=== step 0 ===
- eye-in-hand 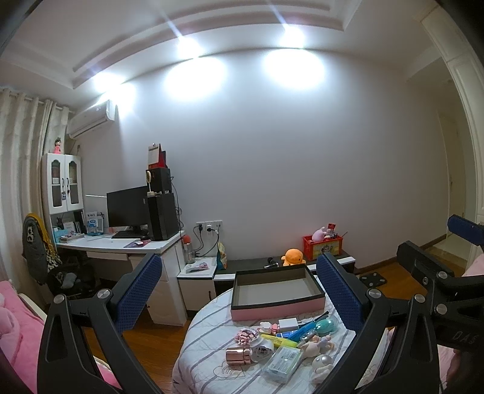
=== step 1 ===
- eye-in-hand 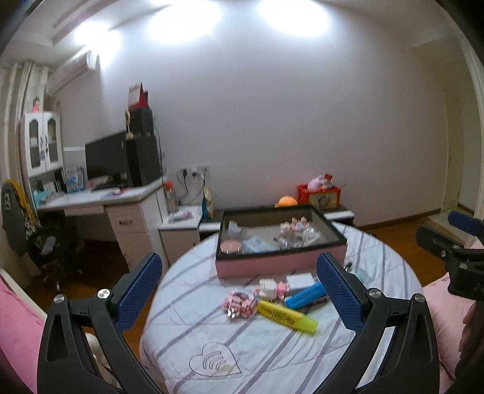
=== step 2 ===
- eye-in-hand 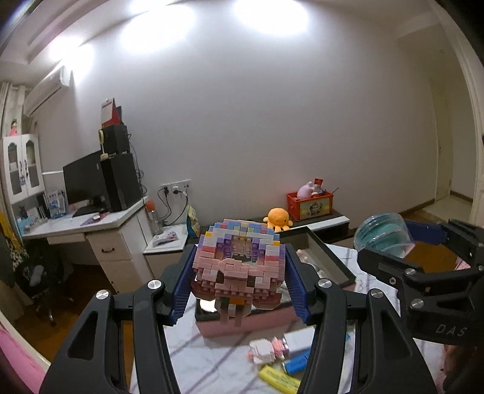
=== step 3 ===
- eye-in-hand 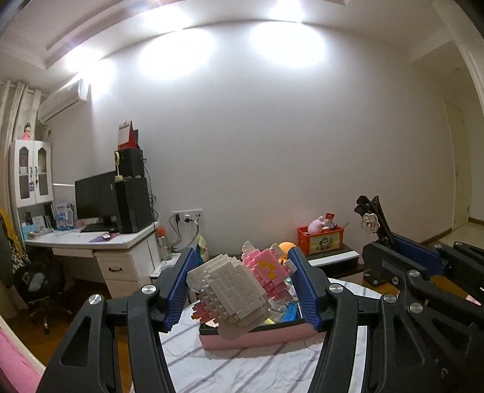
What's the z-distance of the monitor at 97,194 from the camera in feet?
4.2 ft.
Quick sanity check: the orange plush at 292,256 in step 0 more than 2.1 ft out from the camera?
Yes.
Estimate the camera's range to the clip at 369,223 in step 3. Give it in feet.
0.4 ft.
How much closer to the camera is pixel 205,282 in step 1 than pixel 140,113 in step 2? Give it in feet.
2.8 ft.
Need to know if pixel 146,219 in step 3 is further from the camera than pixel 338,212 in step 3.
No.
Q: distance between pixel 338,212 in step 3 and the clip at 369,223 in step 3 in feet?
5.2 ft.
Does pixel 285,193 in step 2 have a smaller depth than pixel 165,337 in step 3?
No.
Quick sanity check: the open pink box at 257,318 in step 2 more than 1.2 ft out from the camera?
No.
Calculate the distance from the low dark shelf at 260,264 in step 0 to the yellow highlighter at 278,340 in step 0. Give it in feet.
4.0 ft.
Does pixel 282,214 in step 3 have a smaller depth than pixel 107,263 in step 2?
No.
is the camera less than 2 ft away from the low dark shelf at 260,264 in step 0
No.
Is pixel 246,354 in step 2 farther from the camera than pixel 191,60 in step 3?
No.
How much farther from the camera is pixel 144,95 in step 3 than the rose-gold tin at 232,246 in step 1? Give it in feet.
3.2 ft.
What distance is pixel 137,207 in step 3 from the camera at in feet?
3.9 ft.
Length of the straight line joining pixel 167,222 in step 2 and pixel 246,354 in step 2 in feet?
4.5 ft.
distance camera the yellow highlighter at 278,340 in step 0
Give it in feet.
1.1 ft.
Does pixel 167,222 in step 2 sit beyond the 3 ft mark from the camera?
Yes.
